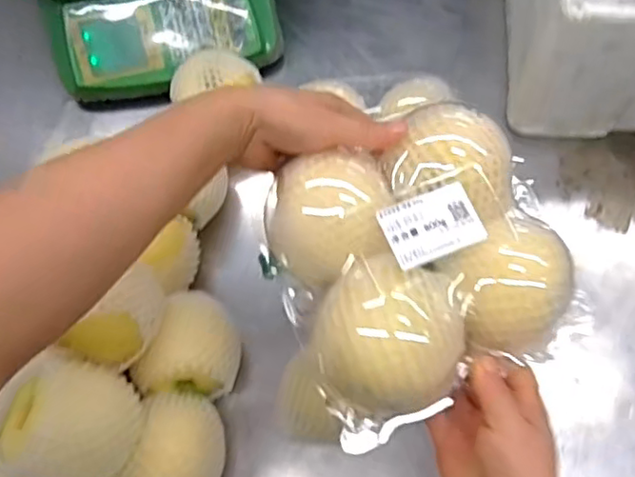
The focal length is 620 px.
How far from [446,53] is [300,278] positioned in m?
0.39

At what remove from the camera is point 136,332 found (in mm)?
455

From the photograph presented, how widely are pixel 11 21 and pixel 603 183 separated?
0.63m

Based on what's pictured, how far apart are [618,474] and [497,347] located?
22.6cm

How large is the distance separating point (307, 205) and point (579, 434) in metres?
0.33

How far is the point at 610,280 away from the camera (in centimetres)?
57.4

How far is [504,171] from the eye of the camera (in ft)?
1.37

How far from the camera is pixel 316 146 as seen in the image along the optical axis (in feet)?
1.33

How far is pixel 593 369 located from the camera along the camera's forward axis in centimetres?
54.8

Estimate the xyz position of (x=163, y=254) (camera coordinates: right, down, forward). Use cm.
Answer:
(-13.1, 1.4, 54.0)

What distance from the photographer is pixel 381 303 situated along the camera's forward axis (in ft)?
1.21

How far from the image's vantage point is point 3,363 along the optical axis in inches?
11.55

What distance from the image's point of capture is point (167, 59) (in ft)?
2.13

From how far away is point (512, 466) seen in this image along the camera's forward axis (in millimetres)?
348

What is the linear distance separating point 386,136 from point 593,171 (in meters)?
0.31

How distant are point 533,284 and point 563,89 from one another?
240mm

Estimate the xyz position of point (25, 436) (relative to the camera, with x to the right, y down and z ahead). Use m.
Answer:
(-0.194, 0.132, 0.424)

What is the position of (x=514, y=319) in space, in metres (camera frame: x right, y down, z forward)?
(0.126, 0.051, 0.392)
